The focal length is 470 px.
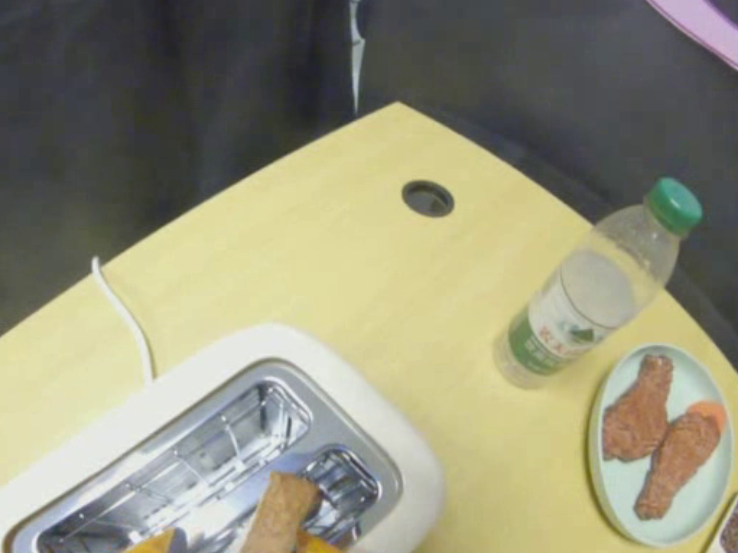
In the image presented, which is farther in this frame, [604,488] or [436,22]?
[436,22]

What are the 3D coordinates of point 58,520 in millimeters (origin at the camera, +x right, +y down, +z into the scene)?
(-115, 106, 129)

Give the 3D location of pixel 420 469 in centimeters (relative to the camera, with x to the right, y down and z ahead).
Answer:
(2.4, 8.3, 16.9)

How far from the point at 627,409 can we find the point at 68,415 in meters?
0.472

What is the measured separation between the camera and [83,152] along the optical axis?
47.1 centimetres

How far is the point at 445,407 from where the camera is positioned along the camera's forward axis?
359 mm

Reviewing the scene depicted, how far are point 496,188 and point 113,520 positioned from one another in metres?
0.523

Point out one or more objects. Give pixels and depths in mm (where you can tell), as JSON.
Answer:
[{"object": "thin white cord", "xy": [124, 314]}, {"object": "round plate", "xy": [706, 490]}, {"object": "table", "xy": [343, 259], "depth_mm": 438}, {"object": "toaster", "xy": [111, 482], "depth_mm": 143}, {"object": "water bottle", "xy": [598, 289]}]

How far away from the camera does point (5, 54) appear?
320mm

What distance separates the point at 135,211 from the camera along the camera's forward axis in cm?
59.3

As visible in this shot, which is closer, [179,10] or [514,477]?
[514,477]

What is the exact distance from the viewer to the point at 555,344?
31.5 centimetres

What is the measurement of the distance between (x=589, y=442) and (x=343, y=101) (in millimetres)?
626

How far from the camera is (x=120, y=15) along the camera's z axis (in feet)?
1.277

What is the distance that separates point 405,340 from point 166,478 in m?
0.261

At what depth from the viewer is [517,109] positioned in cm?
57.5

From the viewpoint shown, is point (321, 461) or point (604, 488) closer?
point (321, 461)

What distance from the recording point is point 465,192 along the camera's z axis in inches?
20.71
